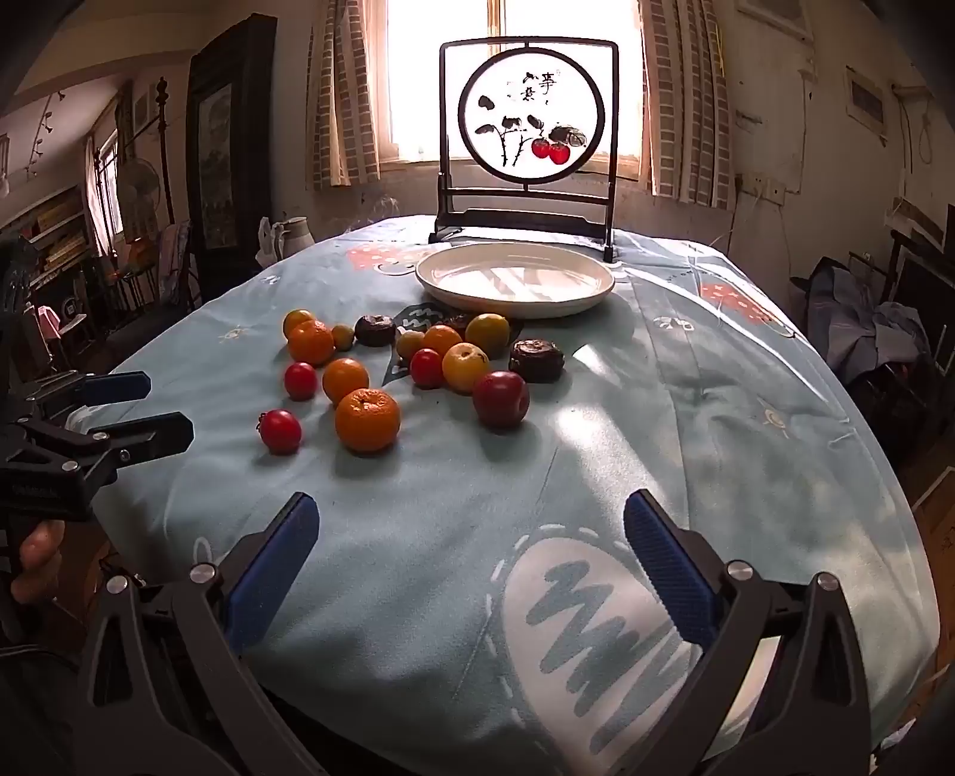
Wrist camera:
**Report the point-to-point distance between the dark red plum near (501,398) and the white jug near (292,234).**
1.194 m

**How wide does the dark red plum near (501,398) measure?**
0.038 m

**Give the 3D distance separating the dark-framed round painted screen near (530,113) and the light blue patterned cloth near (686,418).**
0.640 m

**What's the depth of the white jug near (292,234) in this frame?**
1.085 m

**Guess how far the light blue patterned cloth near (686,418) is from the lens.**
0.248 m

